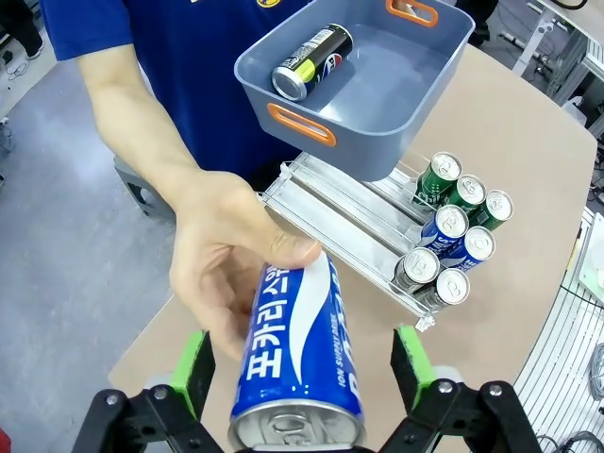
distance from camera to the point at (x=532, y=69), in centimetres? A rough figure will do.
~195 cm
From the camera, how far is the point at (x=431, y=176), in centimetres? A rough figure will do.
~50 cm
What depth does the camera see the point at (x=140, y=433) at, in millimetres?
~81 mm
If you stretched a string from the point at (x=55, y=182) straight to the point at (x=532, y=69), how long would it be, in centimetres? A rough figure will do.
~338 cm
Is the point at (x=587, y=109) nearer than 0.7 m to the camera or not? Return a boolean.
false
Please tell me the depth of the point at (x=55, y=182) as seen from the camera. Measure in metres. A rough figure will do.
~1.66 m
